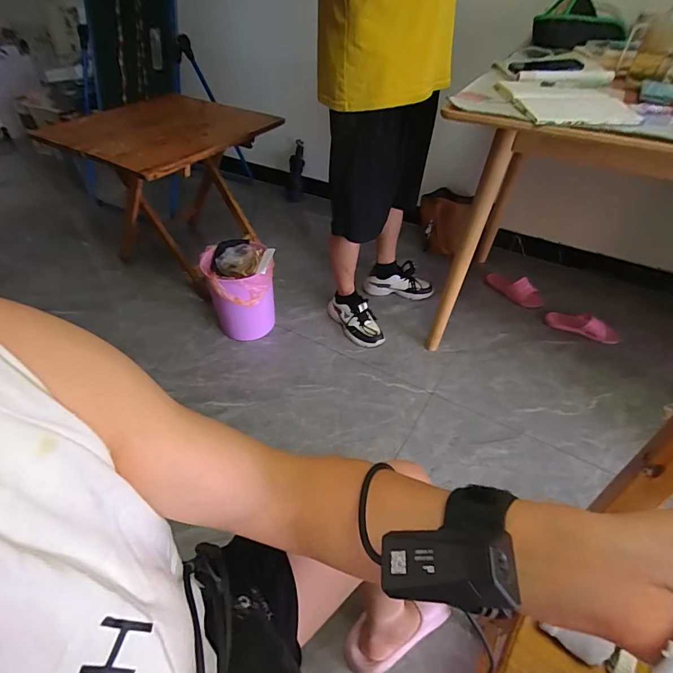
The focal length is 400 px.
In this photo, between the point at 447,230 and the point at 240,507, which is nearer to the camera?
the point at 240,507

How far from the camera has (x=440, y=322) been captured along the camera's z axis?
1.28 metres

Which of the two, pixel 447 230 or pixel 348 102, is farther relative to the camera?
pixel 447 230

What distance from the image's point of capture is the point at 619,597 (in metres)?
0.19

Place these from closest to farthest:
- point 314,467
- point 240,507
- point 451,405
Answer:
point 240,507 < point 314,467 < point 451,405

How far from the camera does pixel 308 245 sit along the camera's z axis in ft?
5.78

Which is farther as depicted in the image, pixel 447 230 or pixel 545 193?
pixel 447 230

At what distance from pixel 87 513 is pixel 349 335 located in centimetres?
116.9

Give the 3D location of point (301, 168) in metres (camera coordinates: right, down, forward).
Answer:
(-0.176, -0.839, 2.018)

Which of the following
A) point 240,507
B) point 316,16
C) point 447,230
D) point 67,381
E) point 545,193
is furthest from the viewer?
point 447,230

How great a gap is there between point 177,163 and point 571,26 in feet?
3.90

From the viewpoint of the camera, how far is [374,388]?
1.22 m

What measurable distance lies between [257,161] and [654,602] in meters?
2.13

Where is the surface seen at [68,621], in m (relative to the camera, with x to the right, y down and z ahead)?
(-0.119, 0.126, 0.179)

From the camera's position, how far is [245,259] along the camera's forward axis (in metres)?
1.26

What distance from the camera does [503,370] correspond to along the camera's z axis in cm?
128.7

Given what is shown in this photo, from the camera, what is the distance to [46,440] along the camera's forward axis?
18.7cm

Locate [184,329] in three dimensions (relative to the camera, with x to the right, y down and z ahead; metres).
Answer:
(-0.517, -0.024, 1.378)

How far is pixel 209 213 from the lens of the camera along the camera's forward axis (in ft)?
5.40

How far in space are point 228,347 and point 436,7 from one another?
1.05 metres

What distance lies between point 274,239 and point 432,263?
736mm

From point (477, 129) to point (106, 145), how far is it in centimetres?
118.1

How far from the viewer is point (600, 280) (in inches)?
62.32
